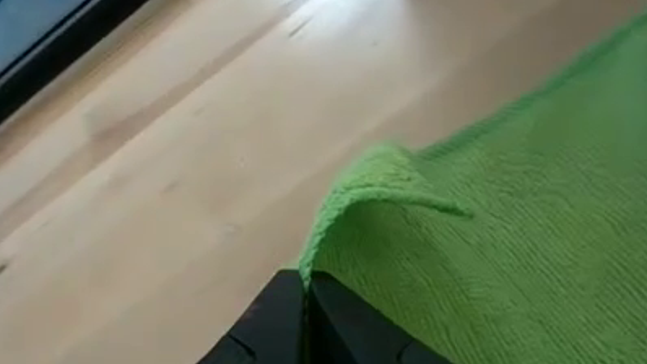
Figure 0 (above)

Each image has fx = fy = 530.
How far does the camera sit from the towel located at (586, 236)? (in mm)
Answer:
The estimated depth of the towel located at (586, 236) from the camera is 170 mm.
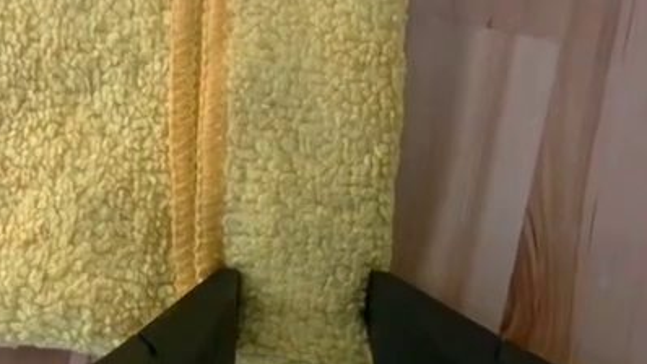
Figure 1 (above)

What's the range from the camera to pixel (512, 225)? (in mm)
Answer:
From where the picture was taken, pixel (512, 225) is about 106 mm away.
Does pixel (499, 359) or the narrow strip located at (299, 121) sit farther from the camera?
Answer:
Between pixel (499, 359) and the narrow strip located at (299, 121), the more distant from the lens is the narrow strip located at (299, 121).
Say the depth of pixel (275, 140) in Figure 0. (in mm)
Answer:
The distance between the camera and pixel (275, 140) in Figure 0 comes out to 241 mm.
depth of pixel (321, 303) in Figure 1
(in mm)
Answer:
Pixel (321, 303) in Figure 1 sits 100 mm from the camera.
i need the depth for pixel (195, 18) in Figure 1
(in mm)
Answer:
The range from the camera to pixel (195, 18) in Figure 1 is 106 mm.
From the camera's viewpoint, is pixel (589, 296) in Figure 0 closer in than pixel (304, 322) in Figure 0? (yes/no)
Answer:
no
